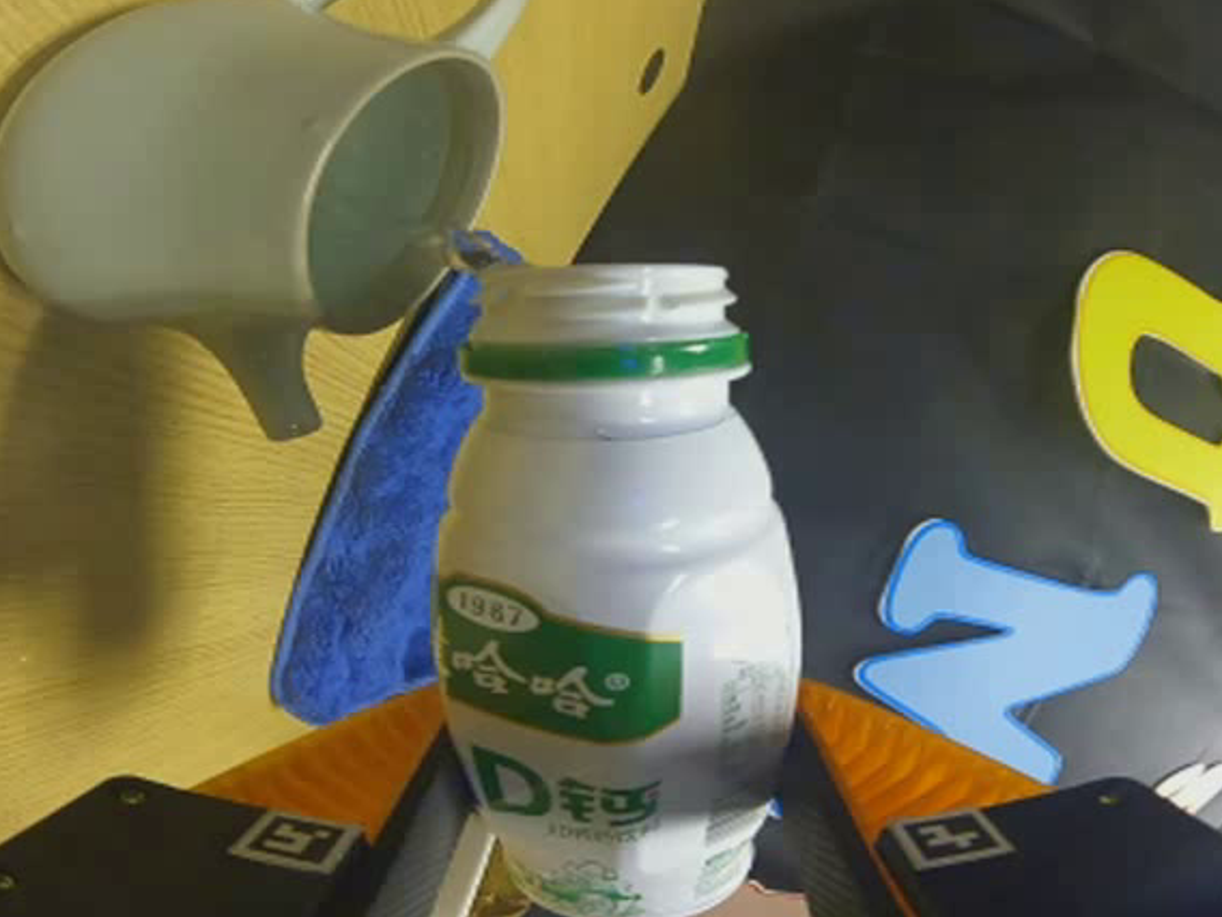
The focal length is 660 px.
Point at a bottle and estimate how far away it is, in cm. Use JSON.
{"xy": [609, 556], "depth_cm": 8.6}
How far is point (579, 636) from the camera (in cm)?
8.6
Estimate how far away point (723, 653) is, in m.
0.088
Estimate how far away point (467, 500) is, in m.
0.090
